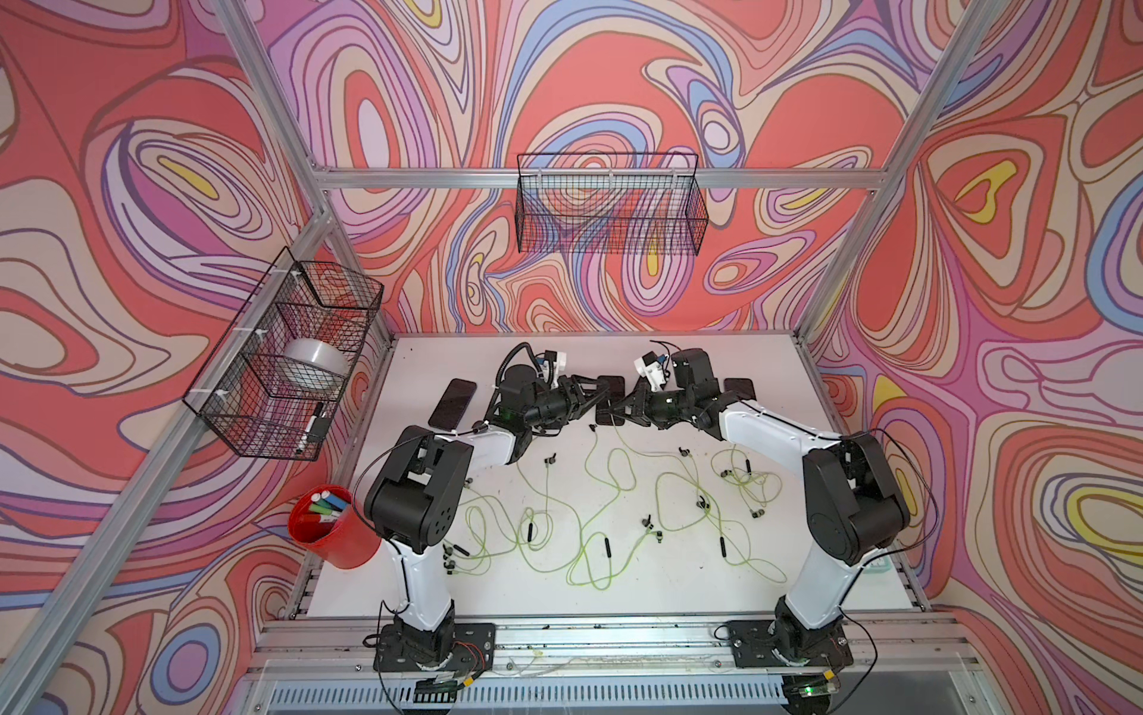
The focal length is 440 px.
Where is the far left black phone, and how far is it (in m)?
(450, 408), 1.045 m
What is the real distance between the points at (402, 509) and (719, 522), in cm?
64.1
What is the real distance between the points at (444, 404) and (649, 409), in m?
0.526
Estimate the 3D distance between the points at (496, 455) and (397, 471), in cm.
20.8
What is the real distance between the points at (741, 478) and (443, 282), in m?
0.864
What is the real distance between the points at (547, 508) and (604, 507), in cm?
11.8
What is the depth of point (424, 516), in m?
0.503
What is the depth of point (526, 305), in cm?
119.0
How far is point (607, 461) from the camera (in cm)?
98.1
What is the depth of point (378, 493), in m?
0.520
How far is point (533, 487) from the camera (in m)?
0.938
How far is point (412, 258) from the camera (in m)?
1.078
